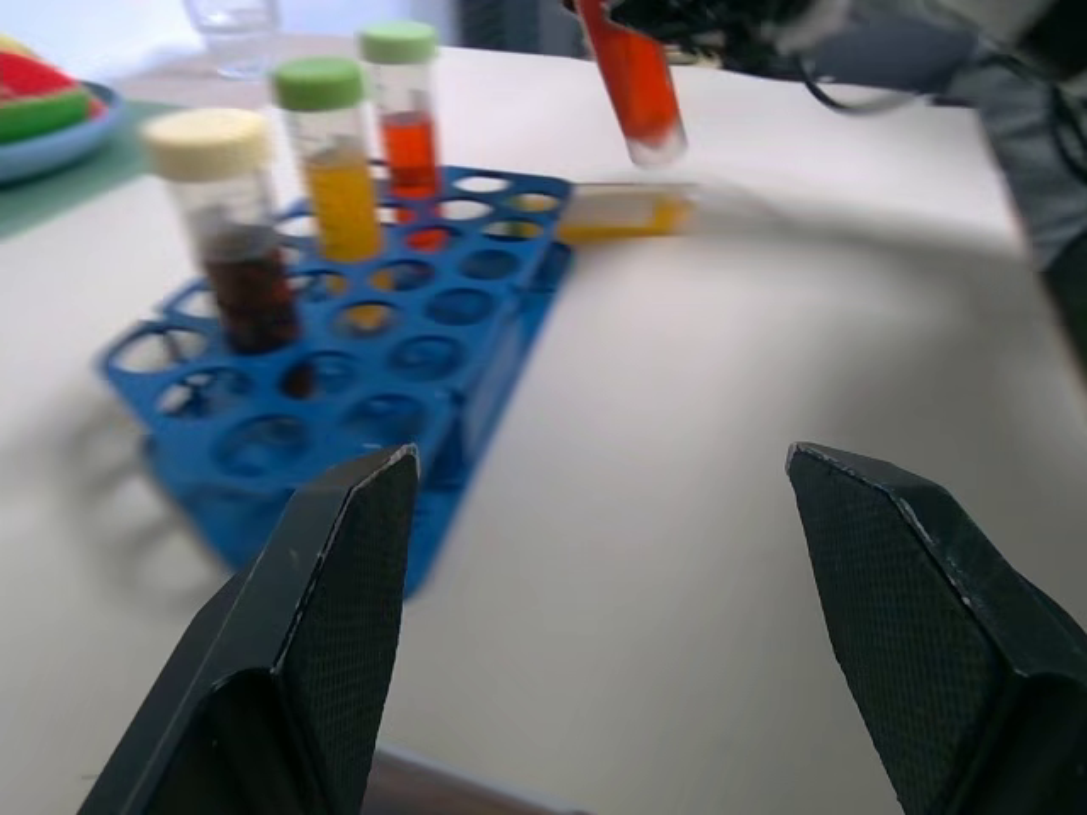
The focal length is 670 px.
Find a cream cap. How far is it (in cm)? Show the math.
Location: (209, 143)
Endpoints: (146, 145), (269, 145)
Apparent size = 269 - 146 = 123 px
Real size: about 3.4 cm
Distance from the camera = focal length * real size / apparent size = 670 * 3.4 / 123 = 18.5 cm
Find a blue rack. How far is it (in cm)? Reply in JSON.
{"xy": [416, 360], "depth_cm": 24.4}
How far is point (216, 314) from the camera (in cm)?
23.2
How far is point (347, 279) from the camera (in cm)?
27.9
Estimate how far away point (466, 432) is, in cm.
23.4
